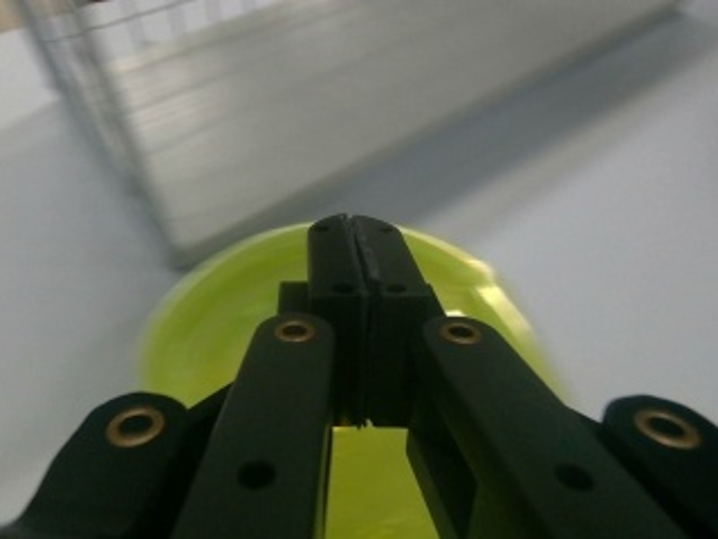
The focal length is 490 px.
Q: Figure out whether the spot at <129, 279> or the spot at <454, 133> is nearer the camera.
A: the spot at <129, 279>
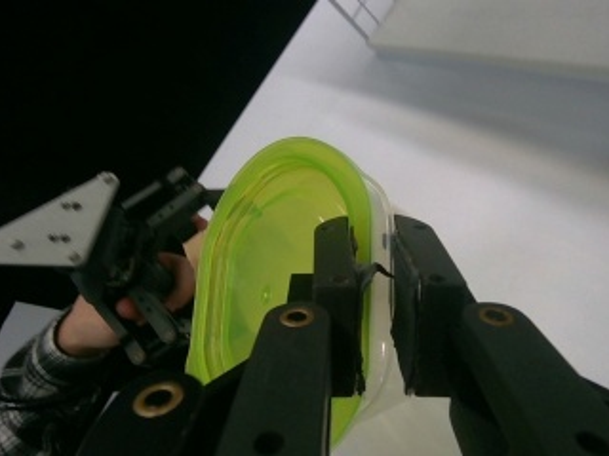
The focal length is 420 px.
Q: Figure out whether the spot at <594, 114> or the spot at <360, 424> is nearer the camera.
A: the spot at <594, 114>
